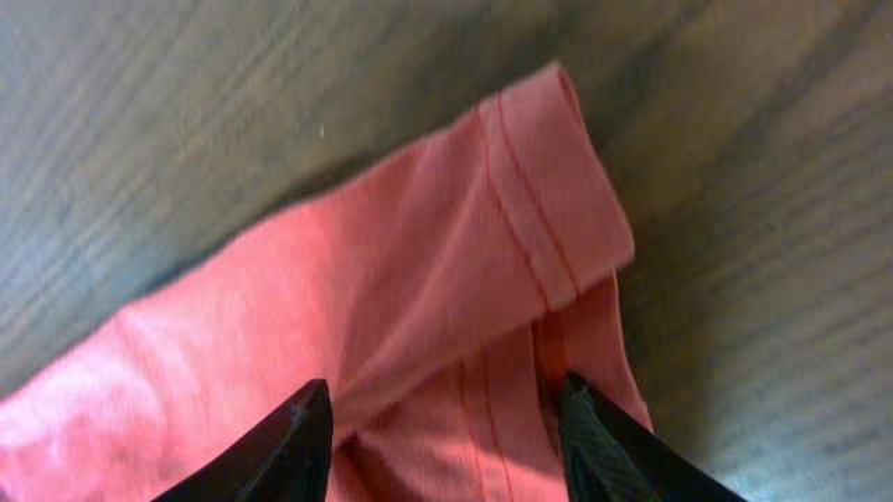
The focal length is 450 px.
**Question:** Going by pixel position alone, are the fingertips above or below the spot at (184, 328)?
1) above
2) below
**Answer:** 2)

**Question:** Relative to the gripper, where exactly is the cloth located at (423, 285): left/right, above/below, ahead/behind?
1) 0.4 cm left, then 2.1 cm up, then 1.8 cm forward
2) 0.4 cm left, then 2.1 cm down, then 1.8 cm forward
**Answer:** 1)

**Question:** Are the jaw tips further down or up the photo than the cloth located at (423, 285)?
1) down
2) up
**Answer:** 1)

